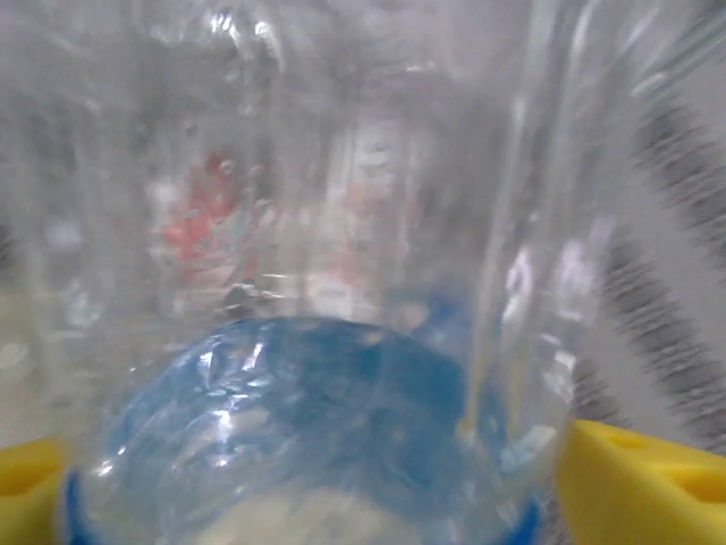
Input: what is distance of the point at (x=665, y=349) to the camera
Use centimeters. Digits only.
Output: 58.9
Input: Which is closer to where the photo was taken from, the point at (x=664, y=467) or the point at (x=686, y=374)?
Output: point at (x=664, y=467)
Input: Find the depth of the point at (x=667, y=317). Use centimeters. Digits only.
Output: 58.5
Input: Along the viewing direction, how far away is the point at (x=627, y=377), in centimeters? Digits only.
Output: 62.0
